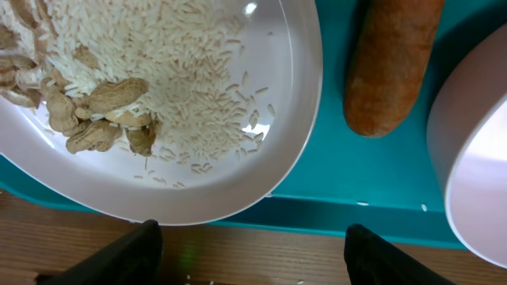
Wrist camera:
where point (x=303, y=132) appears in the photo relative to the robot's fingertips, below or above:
Above
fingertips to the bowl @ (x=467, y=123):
Right by 7.2 centimetres; up by 4.1 centimetres; forward by 0.8 centimetres
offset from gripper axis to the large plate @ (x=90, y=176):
Left by 11.3 centimetres; down by 2.7 centimetres
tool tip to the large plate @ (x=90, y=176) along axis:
7.7 centimetres
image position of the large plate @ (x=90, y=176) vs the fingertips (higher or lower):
Higher
